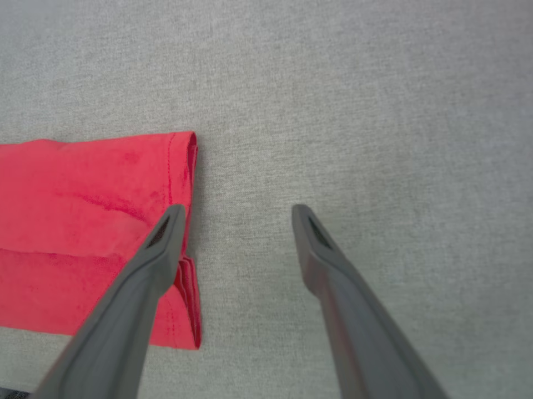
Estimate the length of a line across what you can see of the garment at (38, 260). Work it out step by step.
True size ≈ 14.3 cm
Opposite edges: (37, 140), (40, 332)
Apparent size = √((40 − 37)² + (332 − 140)²) = 192 px
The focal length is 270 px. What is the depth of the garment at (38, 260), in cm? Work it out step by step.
Distance = focal length × true size / apparent size = 270 × 14.3 / 192 = 20.1 cm
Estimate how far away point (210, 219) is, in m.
0.18
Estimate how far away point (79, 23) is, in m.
0.23
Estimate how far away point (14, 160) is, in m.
0.20
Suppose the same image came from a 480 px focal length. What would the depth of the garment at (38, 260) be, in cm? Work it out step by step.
Distance = focal length × true size / apparent size = 480 × 14.3 / 192 = 35.8 cm
